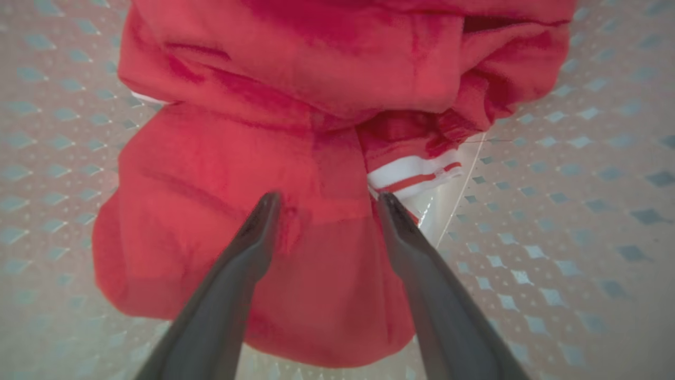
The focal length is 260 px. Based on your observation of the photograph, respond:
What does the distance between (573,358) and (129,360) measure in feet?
0.551

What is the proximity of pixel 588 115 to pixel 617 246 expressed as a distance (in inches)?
1.99

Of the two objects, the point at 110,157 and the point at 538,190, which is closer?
the point at 538,190

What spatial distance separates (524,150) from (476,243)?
0.050 m

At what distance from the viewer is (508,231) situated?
0.373 ft

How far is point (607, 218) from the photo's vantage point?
78mm

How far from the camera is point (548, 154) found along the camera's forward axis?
4.19 inches

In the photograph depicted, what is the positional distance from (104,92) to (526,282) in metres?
0.211

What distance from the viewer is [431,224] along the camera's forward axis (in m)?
0.165

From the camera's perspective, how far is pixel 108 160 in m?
0.137

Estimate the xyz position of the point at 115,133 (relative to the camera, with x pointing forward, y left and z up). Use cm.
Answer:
(13.7, 12.3, 2.7)

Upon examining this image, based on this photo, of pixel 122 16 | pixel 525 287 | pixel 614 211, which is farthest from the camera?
pixel 122 16

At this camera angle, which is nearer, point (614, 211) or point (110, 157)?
point (614, 211)

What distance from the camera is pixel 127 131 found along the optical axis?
0.472 ft

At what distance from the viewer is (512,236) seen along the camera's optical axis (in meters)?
0.111

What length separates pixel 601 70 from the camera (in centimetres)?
9.1

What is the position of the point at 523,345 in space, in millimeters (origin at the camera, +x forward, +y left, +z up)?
(89, -66, -59)

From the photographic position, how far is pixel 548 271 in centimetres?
9.1

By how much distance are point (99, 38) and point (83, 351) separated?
0.139 m

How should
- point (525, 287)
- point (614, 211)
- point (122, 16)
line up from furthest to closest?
point (122, 16) > point (525, 287) > point (614, 211)

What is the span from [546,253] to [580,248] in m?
0.012

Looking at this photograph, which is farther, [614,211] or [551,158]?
[551,158]

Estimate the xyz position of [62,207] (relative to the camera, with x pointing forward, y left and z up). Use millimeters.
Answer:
(117, 133, -12)
